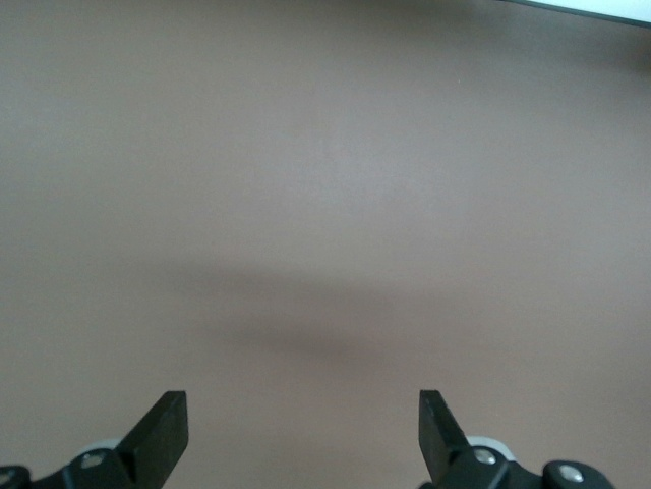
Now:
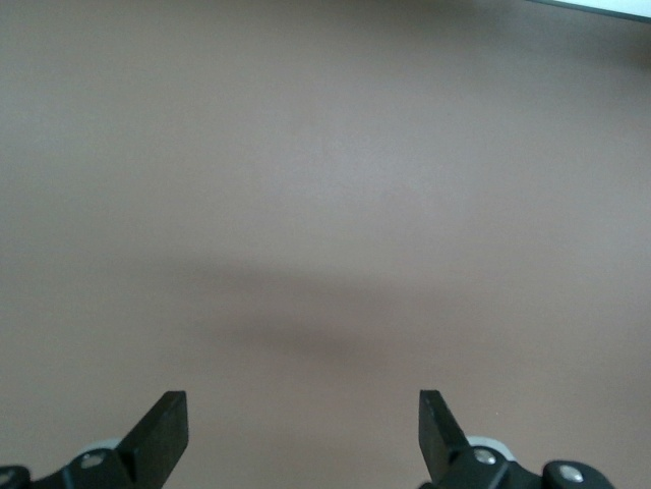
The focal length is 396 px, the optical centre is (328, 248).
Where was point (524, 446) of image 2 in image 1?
[524, 447]
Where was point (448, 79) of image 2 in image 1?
[448, 82]
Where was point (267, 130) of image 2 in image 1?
[268, 132]
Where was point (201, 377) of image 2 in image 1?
[202, 378]
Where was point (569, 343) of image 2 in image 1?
[568, 345]
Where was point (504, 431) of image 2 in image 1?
[503, 432]
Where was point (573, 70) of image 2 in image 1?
[571, 74]
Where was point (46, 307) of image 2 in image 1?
[47, 307]
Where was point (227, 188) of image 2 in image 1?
[228, 190]
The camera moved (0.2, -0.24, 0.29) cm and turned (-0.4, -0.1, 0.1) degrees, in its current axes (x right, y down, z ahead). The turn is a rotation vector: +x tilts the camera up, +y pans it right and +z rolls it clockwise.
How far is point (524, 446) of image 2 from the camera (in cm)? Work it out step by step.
In image 1: (524, 447)
Lens distortion: small
Corrected for the turn = (524, 447) rotated by (0.4, 0.1, -0.1) degrees = (525, 443)
Parallax in y = 443 - 446 = -3 px, too small to triangulate
Estimated depth ≈ 53.5 cm
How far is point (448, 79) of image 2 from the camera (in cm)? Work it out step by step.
In image 1: (448, 82)
Lens distortion: small
Corrected for the turn = (448, 82) rotated by (0.4, 0.1, -0.1) degrees = (449, 78)
Parallax in x = 449 - 448 = 1 px, too small to triangulate
Estimated depth ≈ 49.8 cm
